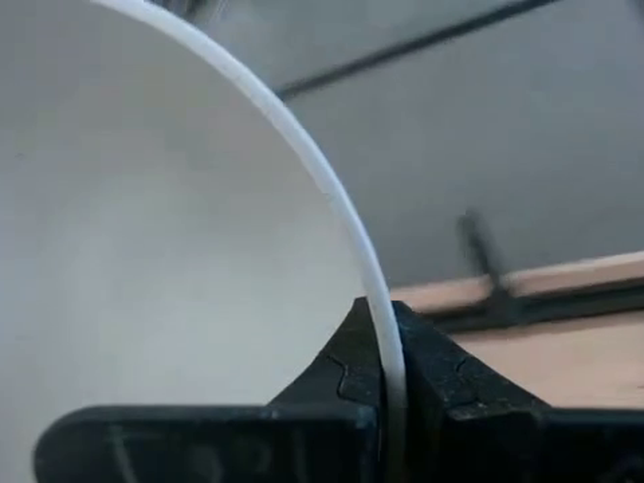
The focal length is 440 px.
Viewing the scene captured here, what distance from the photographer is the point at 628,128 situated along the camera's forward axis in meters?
1.041

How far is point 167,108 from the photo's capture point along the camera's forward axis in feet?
0.363

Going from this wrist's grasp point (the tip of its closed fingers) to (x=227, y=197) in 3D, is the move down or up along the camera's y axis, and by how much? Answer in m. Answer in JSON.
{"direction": "up", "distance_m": 0.031}

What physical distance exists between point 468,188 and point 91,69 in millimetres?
1117

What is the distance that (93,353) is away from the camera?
0.142m

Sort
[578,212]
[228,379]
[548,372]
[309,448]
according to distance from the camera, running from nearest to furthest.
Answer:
[309,448] → [228,379] → [548,372] → [578,212]

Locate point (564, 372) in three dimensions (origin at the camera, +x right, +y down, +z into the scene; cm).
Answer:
(17.4, 9.4, 30.2)

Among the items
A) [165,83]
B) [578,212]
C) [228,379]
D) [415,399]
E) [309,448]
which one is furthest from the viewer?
[578,212]

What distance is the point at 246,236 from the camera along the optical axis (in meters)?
0.123

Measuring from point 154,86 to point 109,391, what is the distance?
9.6 cm

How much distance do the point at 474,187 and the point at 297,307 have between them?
1092 millimetres

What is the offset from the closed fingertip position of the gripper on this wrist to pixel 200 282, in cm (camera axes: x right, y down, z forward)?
(-5.3, -0.7, 2.6)

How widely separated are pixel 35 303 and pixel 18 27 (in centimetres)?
8.1

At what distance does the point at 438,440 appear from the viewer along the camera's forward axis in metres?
0.061

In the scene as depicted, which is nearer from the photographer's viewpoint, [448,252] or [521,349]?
[521,349]

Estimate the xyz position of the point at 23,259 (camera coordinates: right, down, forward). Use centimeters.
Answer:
(-9.2, 0.6, 13.9)

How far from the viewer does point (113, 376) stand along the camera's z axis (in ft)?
0.464

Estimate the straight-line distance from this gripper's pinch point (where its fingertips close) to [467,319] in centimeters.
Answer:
24.9

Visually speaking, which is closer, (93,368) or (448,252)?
(93,368)

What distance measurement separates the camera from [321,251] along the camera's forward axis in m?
0.112

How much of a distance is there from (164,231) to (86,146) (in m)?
0.031

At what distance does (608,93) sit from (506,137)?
0.930ft

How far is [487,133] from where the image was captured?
3.893 feet

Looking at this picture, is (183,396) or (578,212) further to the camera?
(578,212)

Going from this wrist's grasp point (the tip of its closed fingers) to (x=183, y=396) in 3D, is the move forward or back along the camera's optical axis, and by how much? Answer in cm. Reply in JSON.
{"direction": "forward", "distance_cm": 2.8}

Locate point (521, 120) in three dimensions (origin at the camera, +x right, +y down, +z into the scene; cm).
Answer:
(54.8, -33.3, 116.7)

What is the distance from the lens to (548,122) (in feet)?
3.708
